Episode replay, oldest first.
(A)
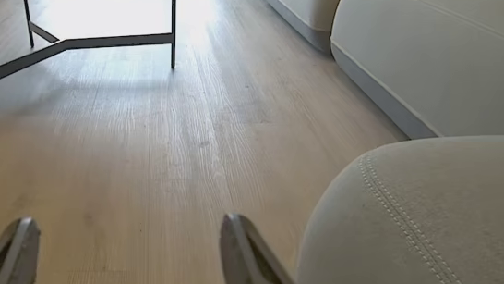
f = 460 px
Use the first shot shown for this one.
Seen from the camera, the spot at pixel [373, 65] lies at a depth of 1.34 meters.
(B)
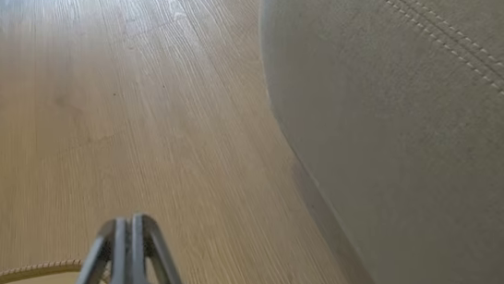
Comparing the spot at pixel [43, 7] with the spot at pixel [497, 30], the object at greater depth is the spot at pixel [43, 7].
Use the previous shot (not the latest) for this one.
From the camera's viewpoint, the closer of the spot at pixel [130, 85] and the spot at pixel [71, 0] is the spot at pixel [130, 85].
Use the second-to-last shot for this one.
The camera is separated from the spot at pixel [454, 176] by 0.44 meters.
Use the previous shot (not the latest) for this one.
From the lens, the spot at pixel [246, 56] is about 1.80 meters away.
